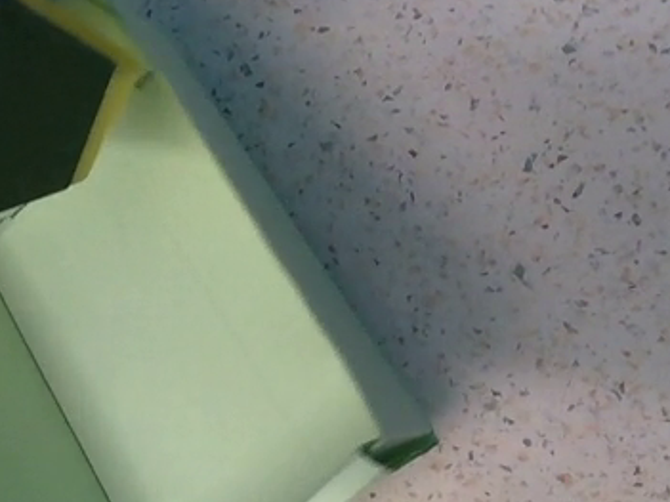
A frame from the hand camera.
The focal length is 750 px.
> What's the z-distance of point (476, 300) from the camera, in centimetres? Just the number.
21
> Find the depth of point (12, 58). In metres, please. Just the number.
0.17
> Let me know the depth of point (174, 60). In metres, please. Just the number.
0.26
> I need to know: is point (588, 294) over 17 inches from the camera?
no
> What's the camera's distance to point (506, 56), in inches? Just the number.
9
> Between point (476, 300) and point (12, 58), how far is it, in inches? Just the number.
5
